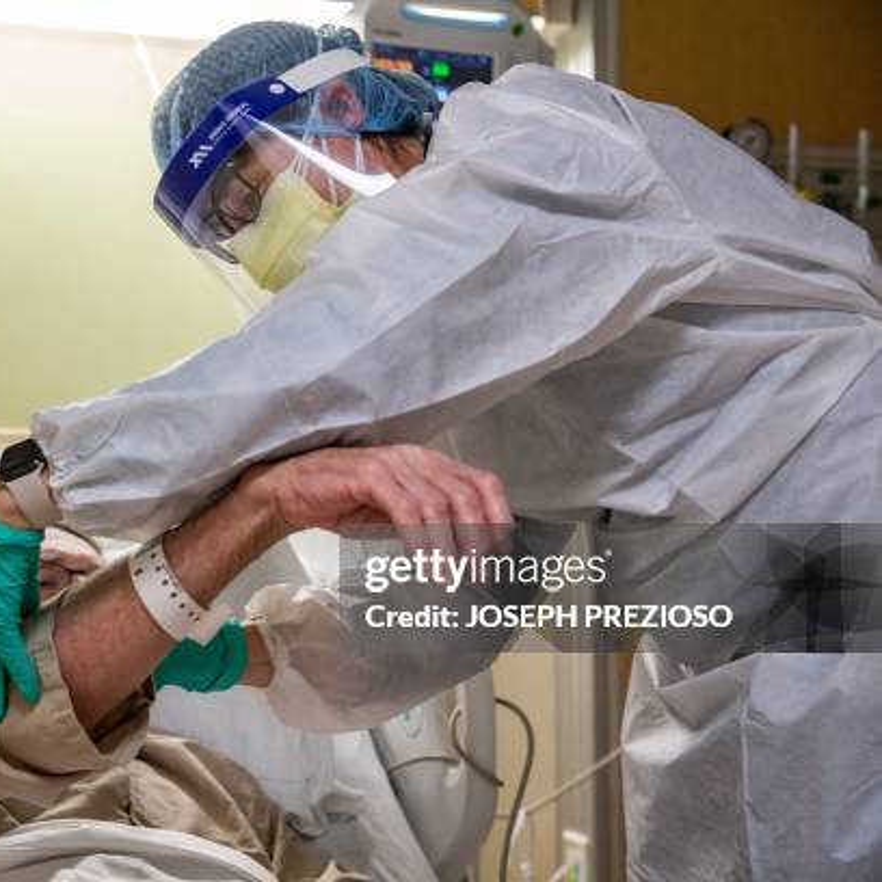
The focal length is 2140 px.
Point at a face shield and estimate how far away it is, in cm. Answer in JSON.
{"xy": [271, 176], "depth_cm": 185.8}
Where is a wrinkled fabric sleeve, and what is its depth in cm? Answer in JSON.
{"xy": [403, 314], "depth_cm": 160.3}
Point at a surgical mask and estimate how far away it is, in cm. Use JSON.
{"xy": [284, 232], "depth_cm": 185.0}
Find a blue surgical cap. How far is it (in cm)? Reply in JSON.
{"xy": [275, 61], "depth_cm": 195.1}
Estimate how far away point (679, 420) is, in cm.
172.3
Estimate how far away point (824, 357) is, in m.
1.726
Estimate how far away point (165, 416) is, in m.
1.597
